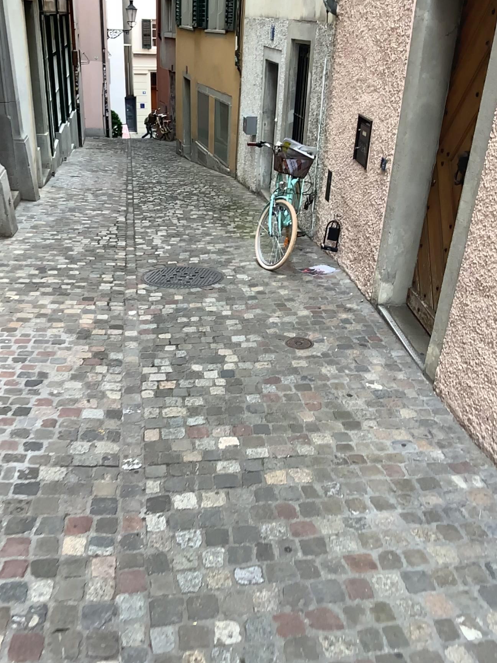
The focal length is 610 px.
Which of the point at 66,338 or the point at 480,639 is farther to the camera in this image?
the point at 66,338

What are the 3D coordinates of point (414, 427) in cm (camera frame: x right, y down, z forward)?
(81, 47, 302)

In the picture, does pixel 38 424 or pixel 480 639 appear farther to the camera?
pixel 38 424

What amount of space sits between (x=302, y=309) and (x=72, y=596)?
113 inches

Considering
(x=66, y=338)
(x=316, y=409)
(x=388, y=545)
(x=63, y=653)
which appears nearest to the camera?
(x=63, y=653)

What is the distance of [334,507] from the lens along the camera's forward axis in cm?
243

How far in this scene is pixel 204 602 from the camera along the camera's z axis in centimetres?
198

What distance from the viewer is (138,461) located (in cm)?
269

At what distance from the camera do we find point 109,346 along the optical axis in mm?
3811

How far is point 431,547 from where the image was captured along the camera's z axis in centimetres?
222

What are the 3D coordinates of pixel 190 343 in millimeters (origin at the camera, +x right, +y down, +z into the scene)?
(-371, 78, 3907)

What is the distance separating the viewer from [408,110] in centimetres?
397

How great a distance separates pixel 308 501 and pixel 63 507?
955mm

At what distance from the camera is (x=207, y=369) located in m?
3.58

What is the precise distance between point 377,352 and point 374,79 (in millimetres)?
1979

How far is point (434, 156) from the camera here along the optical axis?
395 centimetres

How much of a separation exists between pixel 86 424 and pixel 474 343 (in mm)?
1910

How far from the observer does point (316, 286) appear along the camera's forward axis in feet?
16.2

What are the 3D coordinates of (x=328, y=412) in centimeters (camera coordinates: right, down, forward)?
(41, 42, 315)

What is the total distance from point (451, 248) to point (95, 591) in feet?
7.49

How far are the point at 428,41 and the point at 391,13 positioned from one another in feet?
1.70

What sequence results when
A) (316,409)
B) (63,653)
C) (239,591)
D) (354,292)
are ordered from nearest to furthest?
(63,653) → (239,591) → (316,409) → (354,292)

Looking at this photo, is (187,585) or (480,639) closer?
(480,639)
